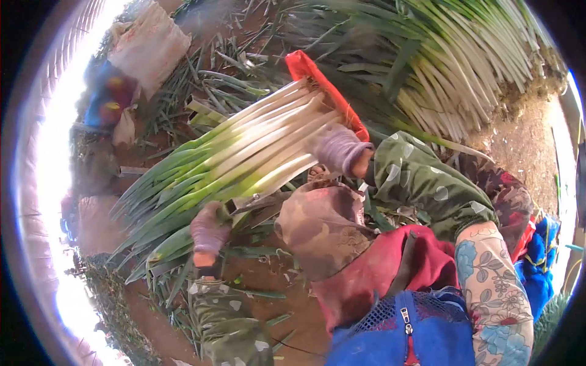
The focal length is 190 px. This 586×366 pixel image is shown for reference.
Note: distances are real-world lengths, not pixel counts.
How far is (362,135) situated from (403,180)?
139 millimetres

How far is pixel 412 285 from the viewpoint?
0.918ft

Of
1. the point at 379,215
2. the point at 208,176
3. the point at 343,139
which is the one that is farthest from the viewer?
the point at 379,215

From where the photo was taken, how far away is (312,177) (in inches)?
26.78

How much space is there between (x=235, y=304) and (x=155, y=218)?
1.233 feet

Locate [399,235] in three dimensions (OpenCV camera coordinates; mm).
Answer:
(193, 103, 346)

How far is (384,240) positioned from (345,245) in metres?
0.091

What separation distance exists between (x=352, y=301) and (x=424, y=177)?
0.250 meters

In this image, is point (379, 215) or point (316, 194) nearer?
point (316, 194)

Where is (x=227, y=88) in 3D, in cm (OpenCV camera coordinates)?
(-42.8, -53.4, 86.1)

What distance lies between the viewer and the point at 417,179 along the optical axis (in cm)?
24.3

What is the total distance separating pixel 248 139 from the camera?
0.453m

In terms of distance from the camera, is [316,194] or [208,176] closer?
[316,194]

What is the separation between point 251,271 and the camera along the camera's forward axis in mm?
782

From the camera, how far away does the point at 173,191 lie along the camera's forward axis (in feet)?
1.464

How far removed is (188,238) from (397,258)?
484 mm

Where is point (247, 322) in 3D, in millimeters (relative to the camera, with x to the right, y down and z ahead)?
(-109, 254, 267)

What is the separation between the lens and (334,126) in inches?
15.20

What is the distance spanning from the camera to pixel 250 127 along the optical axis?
46.3 cm

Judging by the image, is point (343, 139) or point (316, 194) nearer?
point (316, 194)

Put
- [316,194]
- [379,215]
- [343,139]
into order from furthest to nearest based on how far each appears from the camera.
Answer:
1. [379,215]
2. [343,139]
3. [316,194]

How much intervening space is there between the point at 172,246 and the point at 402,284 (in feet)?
1.827

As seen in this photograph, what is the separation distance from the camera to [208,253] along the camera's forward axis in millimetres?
345
